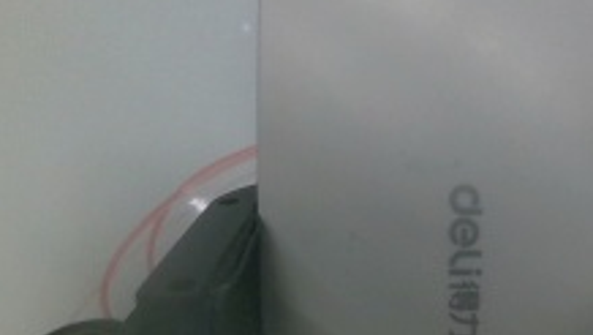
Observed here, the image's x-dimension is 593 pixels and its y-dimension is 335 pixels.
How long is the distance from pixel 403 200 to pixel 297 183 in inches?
0.60

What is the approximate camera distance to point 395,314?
82 mm

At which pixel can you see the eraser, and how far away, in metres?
[471, 200], 0.079 metres

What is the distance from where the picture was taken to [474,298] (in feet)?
0.261

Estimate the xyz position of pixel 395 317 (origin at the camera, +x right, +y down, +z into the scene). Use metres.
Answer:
(0.014, 0.021, 0.082)

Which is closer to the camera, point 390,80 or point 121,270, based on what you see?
point 390,80

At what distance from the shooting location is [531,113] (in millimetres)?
76

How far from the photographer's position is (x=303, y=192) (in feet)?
0.278

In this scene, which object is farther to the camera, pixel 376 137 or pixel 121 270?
pixel 121 270

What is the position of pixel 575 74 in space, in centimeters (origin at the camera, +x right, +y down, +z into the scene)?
(3.8, -1.3, 7.5)

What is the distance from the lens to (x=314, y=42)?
3.27 inches

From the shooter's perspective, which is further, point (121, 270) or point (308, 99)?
point (121, 270)

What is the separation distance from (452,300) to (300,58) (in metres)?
0.040

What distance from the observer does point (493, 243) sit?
0.258 ft

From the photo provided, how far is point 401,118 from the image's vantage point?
0.263 ft

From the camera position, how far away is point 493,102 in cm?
7.7
